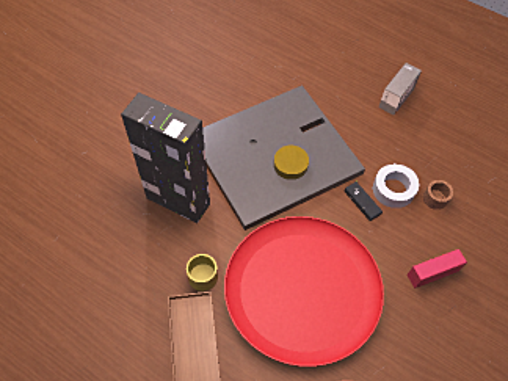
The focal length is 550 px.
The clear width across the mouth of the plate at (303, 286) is 17.8cm.
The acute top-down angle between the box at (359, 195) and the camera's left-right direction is 56 degrees.
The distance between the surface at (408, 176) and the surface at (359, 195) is 6.5cm.
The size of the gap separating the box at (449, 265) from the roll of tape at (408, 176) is 8.2cm.
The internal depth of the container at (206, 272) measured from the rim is 2.5cm.
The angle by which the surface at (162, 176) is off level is 90 degrees.
